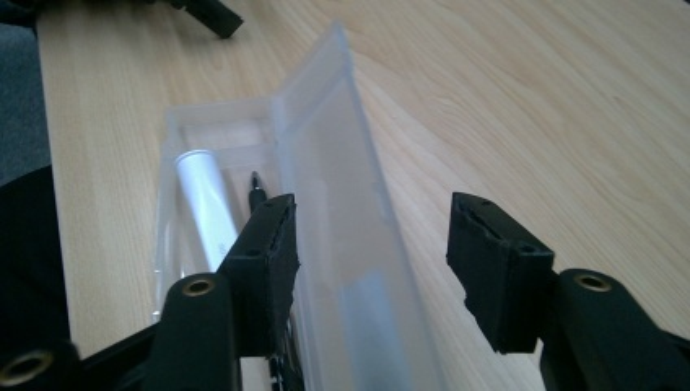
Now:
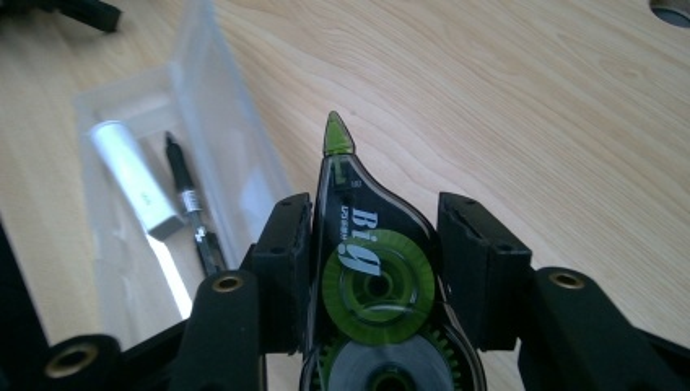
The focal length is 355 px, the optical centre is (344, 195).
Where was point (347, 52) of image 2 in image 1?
[457, 128]
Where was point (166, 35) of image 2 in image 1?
[269, 60]
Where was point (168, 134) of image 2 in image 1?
[255, 175]
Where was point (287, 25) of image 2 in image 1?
[396, 81]
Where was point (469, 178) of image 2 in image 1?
hidden
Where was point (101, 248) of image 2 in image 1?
[157, 289]
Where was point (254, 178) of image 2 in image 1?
[339, 250]
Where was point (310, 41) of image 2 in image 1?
[418, 105]
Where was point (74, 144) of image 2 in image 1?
[151, 157]
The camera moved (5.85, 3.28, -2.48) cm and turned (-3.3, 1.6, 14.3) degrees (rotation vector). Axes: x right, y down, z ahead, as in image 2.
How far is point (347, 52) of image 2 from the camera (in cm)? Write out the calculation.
Same point in image 1: (457, 128)
Lens distortion: small
Corrected for the turn = (457, 128) rotated by (3.3, -1.6, -14.3) degrees = (425, 82)
Shift in x = 425 - 347 = 78 px
Pixels from centre = 425 - 344 = 81 px
Depth = (focal length * move right - pixels from centre * move ahead) / shift = (355 * 5.85 - 81 * (-2.48)) / 78 = (2076.75 - (-200.88)) / 78 = 2277.63 / 78 = 29.2 cm
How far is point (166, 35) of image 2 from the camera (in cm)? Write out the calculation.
Same point in image 1: (269, 60)
Lens distortion: small
Corrected for the turn = (269, 60) rotated by (3.3, -1.6, -14.3) degrees = (222, 60)
Shift in x = 222 - 166 = 56 px
Pixels from centre = 222 - 344 = -122 px
Depth = (focal length * move right - pixels from centre * move ahead) / shift = (355 * 5.85 - (-122) * (-2.48)) / 56 = (2076.75 - 302.56) / 56 = 1774.19 / 56 = 31.7 cm
